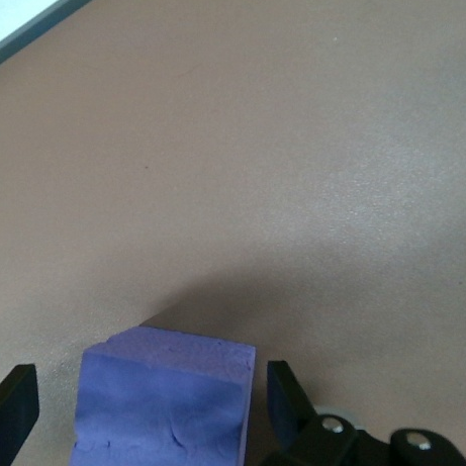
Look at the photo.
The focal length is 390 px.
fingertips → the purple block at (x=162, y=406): 0.031 metres
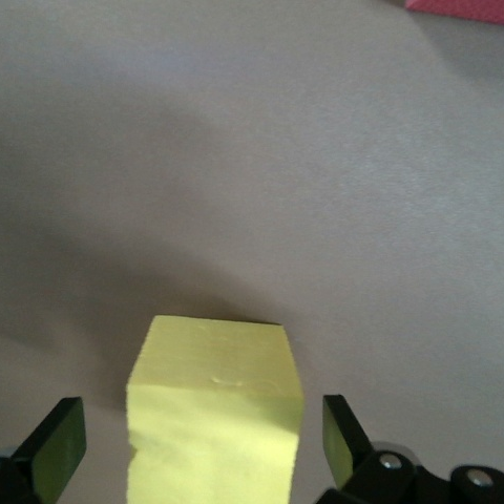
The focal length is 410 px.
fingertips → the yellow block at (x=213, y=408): 0.024 metres
